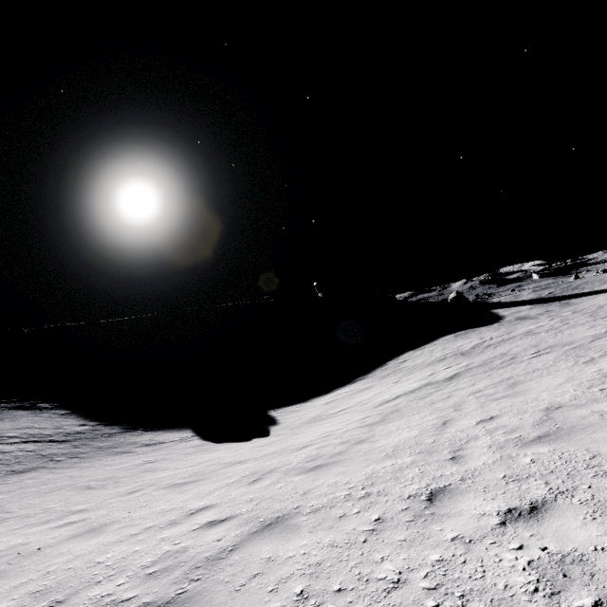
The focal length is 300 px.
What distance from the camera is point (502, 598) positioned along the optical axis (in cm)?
208

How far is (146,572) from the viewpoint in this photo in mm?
3574

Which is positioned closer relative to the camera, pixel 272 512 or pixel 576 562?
pixel 576 562

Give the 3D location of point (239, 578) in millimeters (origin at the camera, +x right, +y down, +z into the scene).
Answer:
(-641, 2748, 3037)

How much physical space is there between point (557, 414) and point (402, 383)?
1367cm

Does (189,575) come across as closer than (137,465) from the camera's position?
Yes

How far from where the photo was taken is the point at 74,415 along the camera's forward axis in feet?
84.7

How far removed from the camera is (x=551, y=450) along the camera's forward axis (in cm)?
428

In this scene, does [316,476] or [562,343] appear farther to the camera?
[562,343]

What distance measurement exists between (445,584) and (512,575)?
493mm

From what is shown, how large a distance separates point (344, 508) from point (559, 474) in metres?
2.61

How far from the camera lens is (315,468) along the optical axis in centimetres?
646

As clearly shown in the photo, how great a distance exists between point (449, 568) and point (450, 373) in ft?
52.5

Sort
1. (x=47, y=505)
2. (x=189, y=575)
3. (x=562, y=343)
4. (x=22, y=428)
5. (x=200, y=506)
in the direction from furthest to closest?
(x=22, y=428)
(x=562, y=343)
(x=47, y=505)
(x=200, y=506)
(x=189, y=575)

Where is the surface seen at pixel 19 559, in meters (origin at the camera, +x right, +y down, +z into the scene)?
(-4.67, 4.20, 4.98)

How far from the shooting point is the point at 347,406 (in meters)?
17.3

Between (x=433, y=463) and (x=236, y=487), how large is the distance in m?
4.07

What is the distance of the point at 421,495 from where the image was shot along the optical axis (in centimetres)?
394

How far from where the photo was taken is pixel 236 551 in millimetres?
3582

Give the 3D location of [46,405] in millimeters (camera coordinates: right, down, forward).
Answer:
(-24382, 9690, 28844)

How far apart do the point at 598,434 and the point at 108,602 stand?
21.2 feet

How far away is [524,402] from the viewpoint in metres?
7.20

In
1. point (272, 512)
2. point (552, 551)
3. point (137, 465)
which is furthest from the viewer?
point (137, 465)
